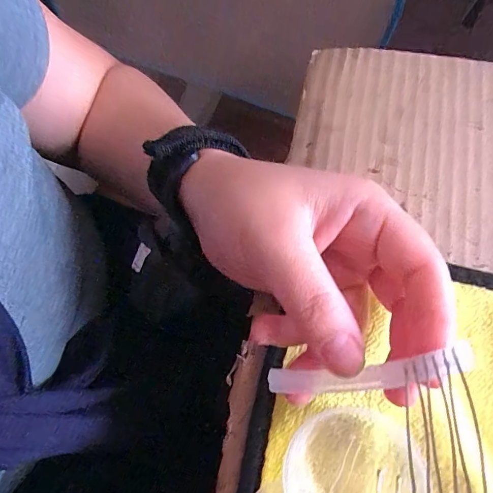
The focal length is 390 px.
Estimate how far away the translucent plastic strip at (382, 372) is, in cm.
12.8
